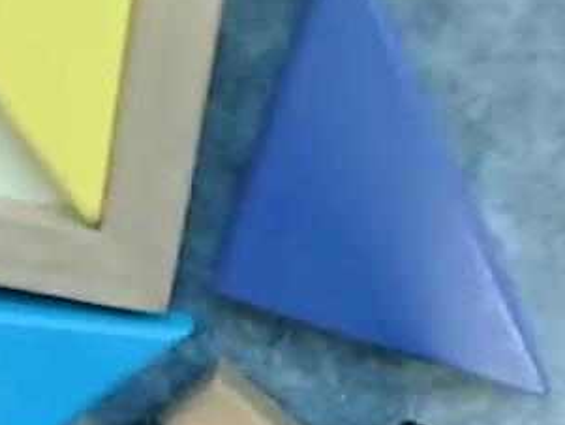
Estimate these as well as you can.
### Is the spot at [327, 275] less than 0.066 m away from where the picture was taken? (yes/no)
no

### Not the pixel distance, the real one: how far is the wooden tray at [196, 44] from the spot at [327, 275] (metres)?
0.034 m

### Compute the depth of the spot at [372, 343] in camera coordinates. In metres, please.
0.115 m

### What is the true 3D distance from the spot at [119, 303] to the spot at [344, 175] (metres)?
0.034 m

